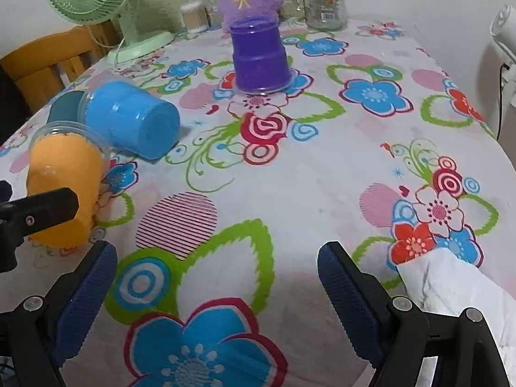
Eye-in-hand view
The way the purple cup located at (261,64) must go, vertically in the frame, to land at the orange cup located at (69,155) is down.
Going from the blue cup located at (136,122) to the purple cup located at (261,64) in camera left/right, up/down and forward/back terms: 11.3 centimetres right, 7.2 centimetres up and 5.8 centimetres forward.
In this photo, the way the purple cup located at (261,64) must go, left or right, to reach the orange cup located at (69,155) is left.
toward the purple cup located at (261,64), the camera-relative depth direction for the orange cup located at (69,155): farther
